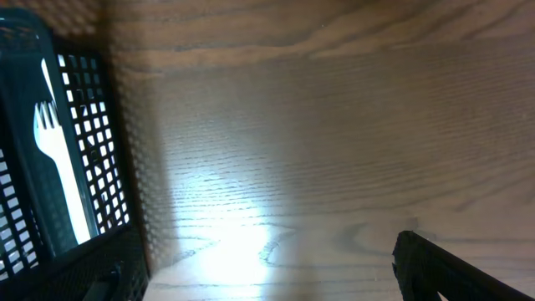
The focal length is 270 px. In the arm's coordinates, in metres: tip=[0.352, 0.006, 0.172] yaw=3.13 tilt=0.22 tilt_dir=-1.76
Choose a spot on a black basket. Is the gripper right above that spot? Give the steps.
Black basket: pixel (38, 237)
Where the gripper would land: (258, 144)
Offset right in the image ≈ -0.229 m
Offset up in the image ≈ -0.098 m
Image right, in the arm's axes = (cos(yaw), sin(yaw)) = (cos(3.13), sin(3.13)) = (-1.000, 0.012)
Image up, in the arm's axes = (-sin(yaw), cos(yaw)) = (-0.012, -1.000)
Move = offset right × image right + offset up × image up = -0.229 × (-1.000, 0.012) + (-0.098) × (-0.012, -1.000) = (0.230, 0.095) m
Target = tip + move = (0.352, 0.006) + (0.230, 0.095) = (0.582, 0.101) m
Length of the move = √(0.230² + 0.095²) = 0.249 m
Lined up (within 0.02 m)? 0.249 ≥ 0.02, so no
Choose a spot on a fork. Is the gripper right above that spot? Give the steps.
Fork: pixel (48, 136)
Where the gripper would land: (258, 144)
Offset right in the image ≈ -0.200 m
Offset up in the image ≈ 0.009 m
Image right, in the arm's axes = (cos(yaw), sin(yaw)) = (cos(3.13), sin(3.13)) = (-1.000, 0.012)
Image up, in the arm's axes = (-sin(yaw), cos(yaw)) = (-0.012, -1.000)
Move = offset right × image right + offset up × image up = -0.200 × (-1.000, 0.012) + 0.009 × (-0.012, -1.000) = (0.200, -0.011) m
Target = tip + move = (0.352, 0.006) + (0.200, -0.011) = (0.552, -0.005) m
Length of the move = √(0.200² + (-0.011)²) = 0.200 m
Lined up (within 0.02 m)? 0.200 ≥ 0.02, so no
